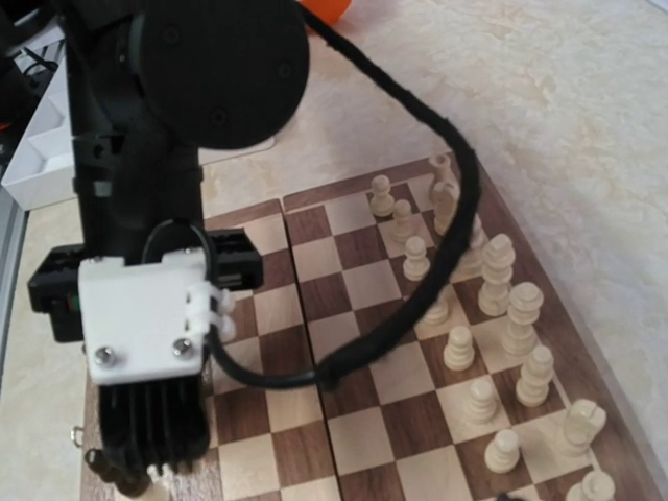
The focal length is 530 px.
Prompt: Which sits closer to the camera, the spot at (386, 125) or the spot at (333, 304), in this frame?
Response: The spot at (333, 304)

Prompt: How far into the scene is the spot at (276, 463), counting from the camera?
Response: ~25.7 centimetres

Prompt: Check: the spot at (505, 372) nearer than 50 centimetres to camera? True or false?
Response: True

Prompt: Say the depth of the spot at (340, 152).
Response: ~44.1 centimetres

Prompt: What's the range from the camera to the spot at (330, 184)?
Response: ~38.0 centimetres

